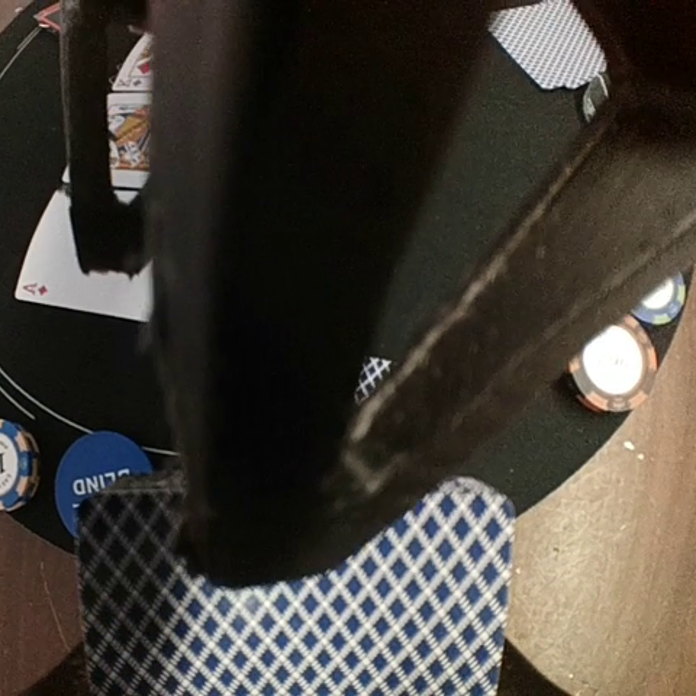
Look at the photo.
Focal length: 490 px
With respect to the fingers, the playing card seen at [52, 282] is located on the left.
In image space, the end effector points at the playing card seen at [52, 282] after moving up.
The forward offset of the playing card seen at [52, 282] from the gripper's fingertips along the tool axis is 144mm.
